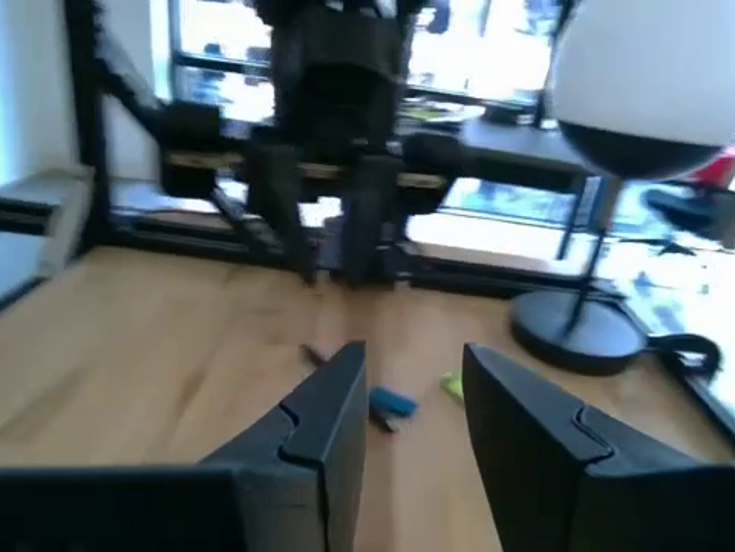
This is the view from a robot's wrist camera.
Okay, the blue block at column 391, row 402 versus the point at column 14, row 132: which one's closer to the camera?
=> The blue block at column 391, row 402.
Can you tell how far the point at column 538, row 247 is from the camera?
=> 3097 millimetres.
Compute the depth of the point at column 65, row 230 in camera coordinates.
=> 609 millimetres.
